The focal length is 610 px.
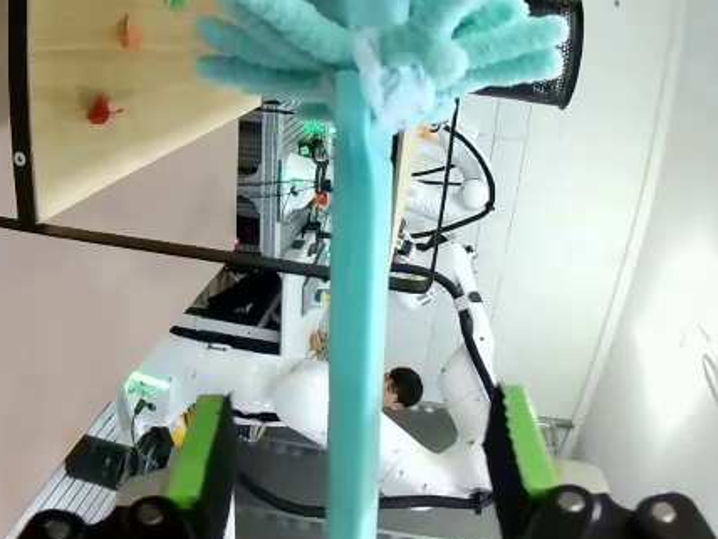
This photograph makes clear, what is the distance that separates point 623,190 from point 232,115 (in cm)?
350.8

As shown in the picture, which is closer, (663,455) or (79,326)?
(79,326)

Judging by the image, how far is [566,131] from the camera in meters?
3.513

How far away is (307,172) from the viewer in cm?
212.9

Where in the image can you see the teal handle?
(354, 343)

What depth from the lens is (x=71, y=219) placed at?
0.583 metres

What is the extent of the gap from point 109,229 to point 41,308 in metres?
0.150

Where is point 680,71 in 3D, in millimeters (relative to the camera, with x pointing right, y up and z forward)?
(1884, 1117, 3071)

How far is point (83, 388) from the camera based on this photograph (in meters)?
0.652

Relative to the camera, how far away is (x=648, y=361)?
3263mm

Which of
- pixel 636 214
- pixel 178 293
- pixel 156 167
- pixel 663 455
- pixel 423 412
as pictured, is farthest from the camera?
pixel 423 412

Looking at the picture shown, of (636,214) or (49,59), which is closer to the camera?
(49,59)

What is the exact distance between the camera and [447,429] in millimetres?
4467

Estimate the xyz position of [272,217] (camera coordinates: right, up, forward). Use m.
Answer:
(-0.304, 0.184, 2.134)

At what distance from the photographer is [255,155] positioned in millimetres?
2442

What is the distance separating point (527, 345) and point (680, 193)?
1578 mm

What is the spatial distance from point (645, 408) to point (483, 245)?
146.7cm

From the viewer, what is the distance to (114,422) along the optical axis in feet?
3.381
